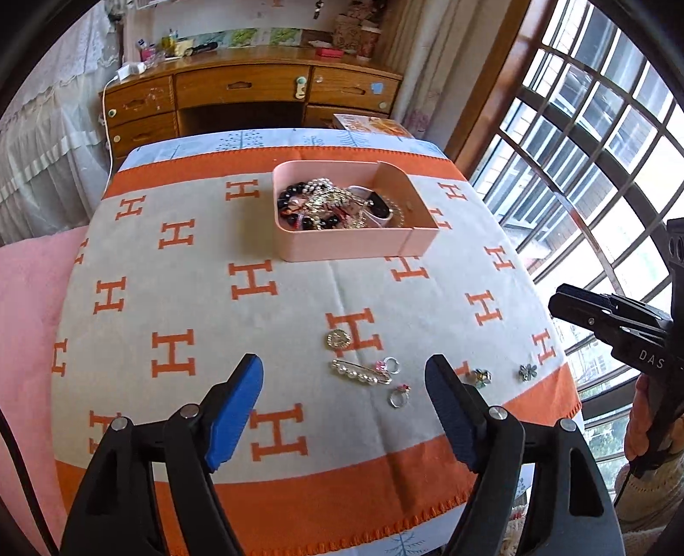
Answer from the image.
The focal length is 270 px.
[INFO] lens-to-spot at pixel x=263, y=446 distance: 6.8 inches
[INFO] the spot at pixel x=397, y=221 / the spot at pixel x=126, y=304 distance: 13.4 inches
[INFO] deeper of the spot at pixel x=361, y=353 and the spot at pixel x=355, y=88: the spot at pixel x=355, y=88
